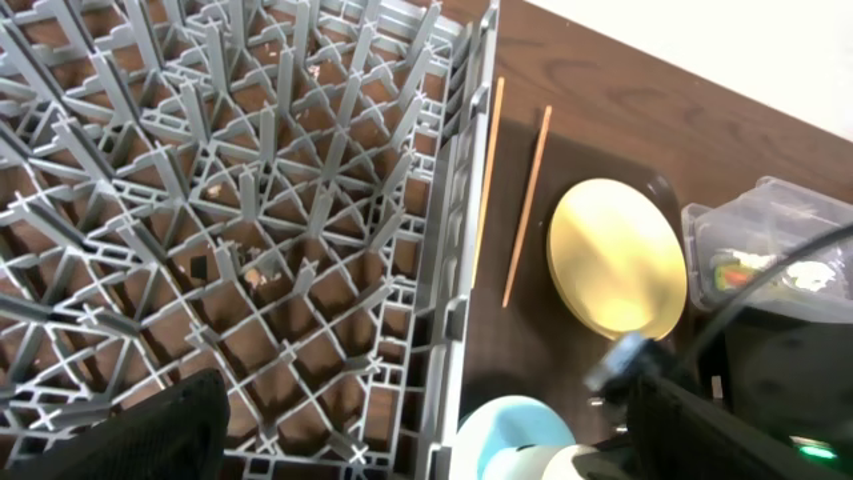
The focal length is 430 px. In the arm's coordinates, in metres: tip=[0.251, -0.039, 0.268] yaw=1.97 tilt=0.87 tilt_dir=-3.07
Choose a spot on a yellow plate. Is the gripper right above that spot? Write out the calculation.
Yellow plate: pixel (617, 268)
Going straight down, the gripper lands at: (300, 397)
Error right in the image ≈ 0.327 m
Error up in the image ≈ 0.139 m
Image right, in the arm's axes = (cos(yaw), sin(yaw)) = (cos(1.97), sin(1.97)) = (-0.389, 0.921)
Image up, in the arm's axes = (-sin(yaw), cos(yaw)) = (-0.921, -0.389)
Move = error right * image right + error up * image up = 0.327 * (-0.389, 0.921) + 0.139 * (-0.921, -0.389) = (-0.255, 0.247) m
Target = tip + move = (0.251, -0.039) + (-0.255, 0.247) = (-0.004, 0.208) m
Length of the move = sqrt((-0.255)^2 + 0.247^2) = 0.355 m
Lined up (within 0.02 m)? 0.355 >= 0.02, so no
